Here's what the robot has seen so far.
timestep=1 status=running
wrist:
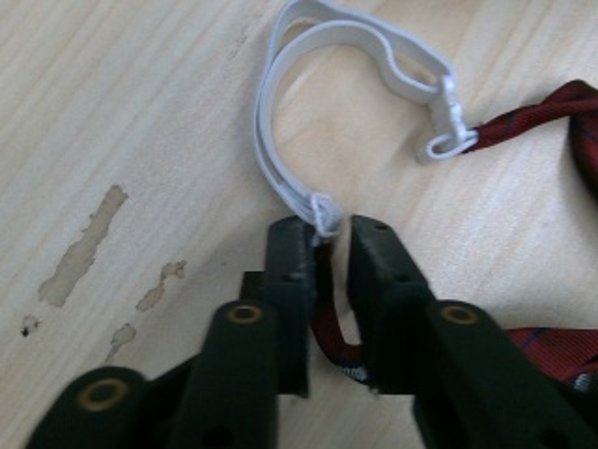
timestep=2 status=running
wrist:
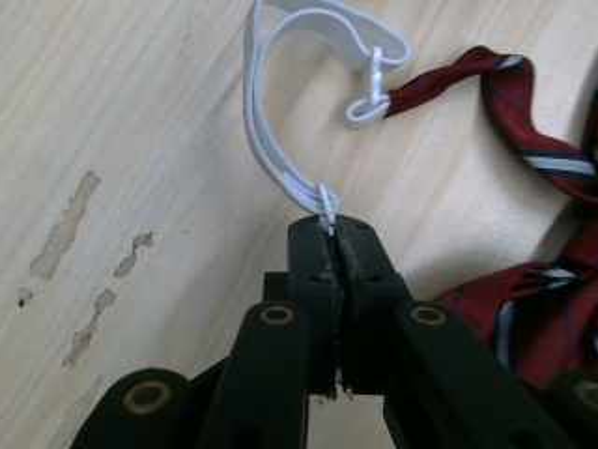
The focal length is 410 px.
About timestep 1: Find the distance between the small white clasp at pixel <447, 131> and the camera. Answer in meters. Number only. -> 0.105
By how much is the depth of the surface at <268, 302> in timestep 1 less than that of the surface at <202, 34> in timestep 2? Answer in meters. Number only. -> 0.059
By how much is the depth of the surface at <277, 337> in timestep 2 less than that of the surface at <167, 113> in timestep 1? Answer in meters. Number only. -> 0.047
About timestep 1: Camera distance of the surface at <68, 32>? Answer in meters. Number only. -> 0.114
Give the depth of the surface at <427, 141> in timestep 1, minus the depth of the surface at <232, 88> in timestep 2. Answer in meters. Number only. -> -0.021
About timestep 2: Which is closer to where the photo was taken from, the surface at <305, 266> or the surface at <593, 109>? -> surface at <305, 266>
